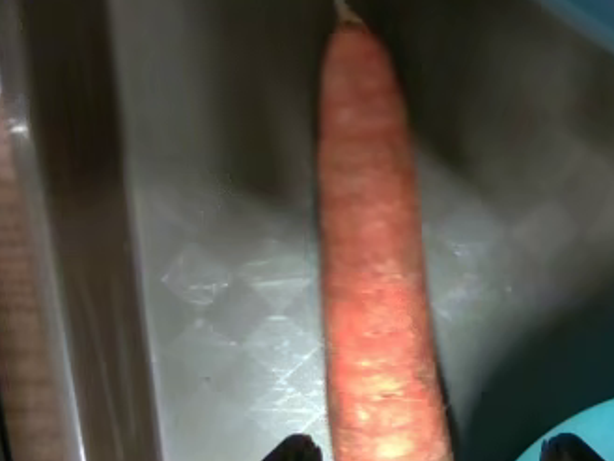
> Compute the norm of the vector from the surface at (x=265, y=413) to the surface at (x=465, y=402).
roughly 1.9 in
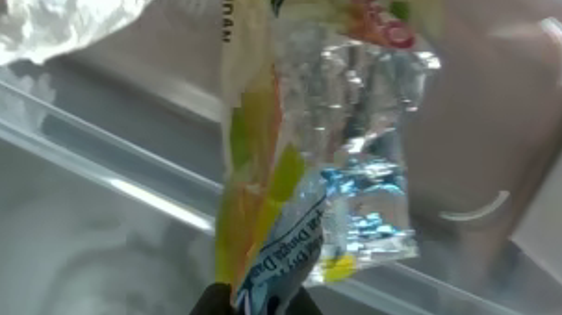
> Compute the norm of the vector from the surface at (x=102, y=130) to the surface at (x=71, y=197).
roughly 1.5 in
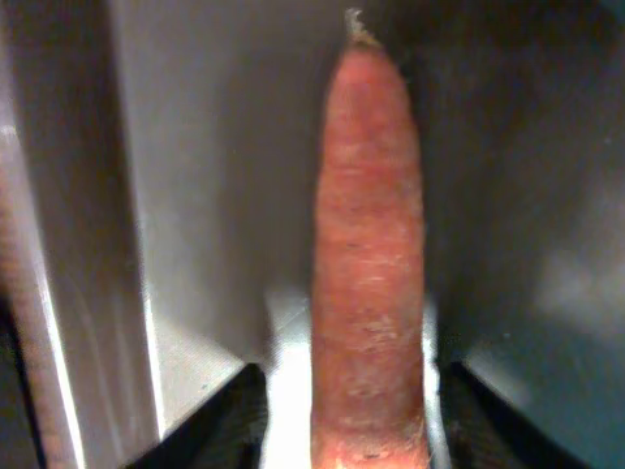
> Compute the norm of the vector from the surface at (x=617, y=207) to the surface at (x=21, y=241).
roughly 5.1 in
